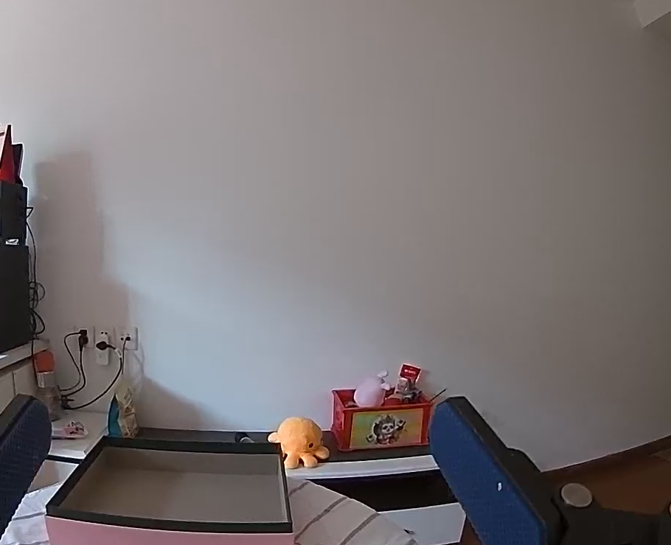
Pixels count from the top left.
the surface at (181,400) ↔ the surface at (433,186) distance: 128 cm.
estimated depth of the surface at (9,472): 7 cm.
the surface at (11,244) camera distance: 128 cm.
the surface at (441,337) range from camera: 176 cm.
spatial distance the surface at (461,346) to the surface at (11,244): 175 cm.
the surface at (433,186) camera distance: 176 cm.
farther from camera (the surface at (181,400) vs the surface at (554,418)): The surface at (554,418).
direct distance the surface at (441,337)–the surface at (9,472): 177 cm.
